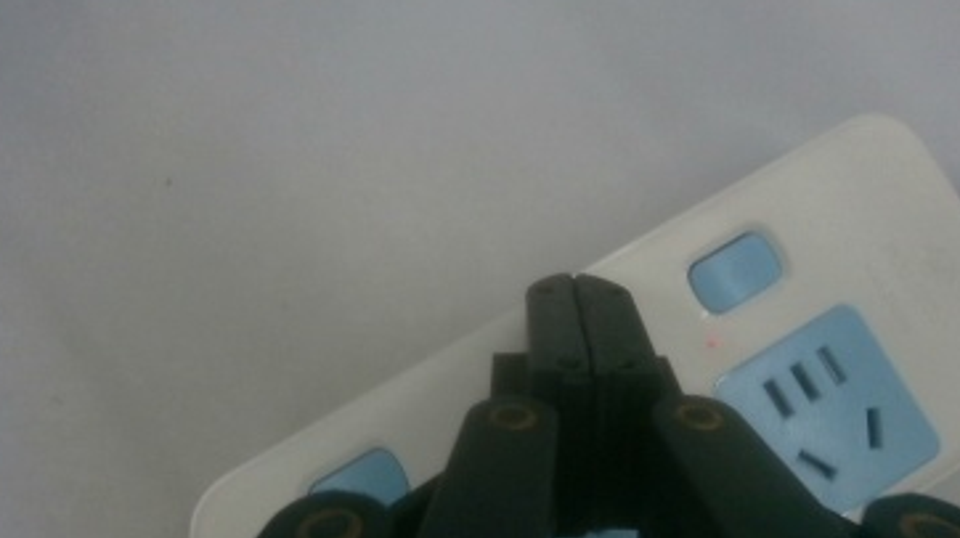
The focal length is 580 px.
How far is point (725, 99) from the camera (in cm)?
15.1
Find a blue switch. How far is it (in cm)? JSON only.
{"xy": [733, 271], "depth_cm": 11.4}
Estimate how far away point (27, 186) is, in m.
0.142
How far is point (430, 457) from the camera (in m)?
0.108
